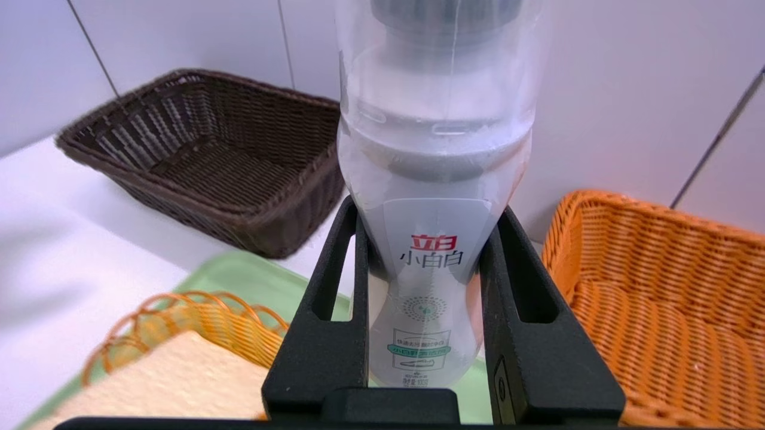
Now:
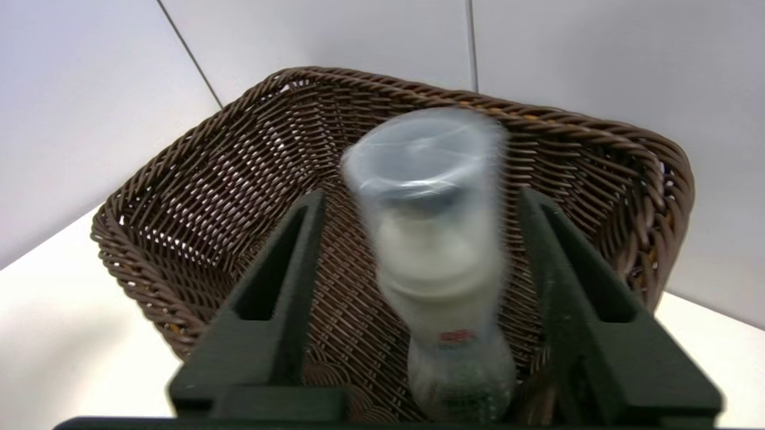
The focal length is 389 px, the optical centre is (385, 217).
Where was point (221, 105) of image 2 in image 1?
[116, 92]
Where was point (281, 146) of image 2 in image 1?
[177, 116]
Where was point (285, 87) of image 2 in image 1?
[182, 79]
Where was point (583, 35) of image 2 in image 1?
[330, 65]
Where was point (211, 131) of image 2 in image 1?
[132, 99]
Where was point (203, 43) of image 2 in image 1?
[108, 43]
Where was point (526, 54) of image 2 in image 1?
[312, 71]
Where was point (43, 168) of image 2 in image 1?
out of view
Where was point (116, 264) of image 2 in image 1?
[83, 159]
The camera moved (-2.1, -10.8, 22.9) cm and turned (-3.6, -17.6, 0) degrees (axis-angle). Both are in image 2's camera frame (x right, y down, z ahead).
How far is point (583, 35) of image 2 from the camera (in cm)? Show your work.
In image 1: (330, 65)
Lens distortion: small
Without the rotation = (330, 65) rotated by (3.6, 17.6, 0) degrees = (451, 35)
Shift in x = 451 - 583 = -132 px
Pixels from centre = 451 - 385 = 66 px
Depth = (focal length · move right - pixels from centre · move ahead) / shift = (389 · (-2.1) - 66 · 22.9) / (-132) = (-816.9 - 1511.4) / (-132) = -2328.3 / (-132) = 17.6 cm
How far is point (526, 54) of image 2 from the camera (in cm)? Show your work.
In image 1: (312, 71)
Lens distortion: small
Without the rotation = (312, 71) rotated by (3.6, 17.6, 0) degrees = (432, 44)
Shift in x = 432 - 526 = -94 px
Pixels from centre = 432 - 385 = 47 px
Depth = (focal length · move right - pixels from centre · move ahead) / shift = (389 · (-2.1) - 47 · 22.9) / (-94) = (-816.9 - 1076.3) / (-94) = -1893.2 / (-94) = 20.1 cm
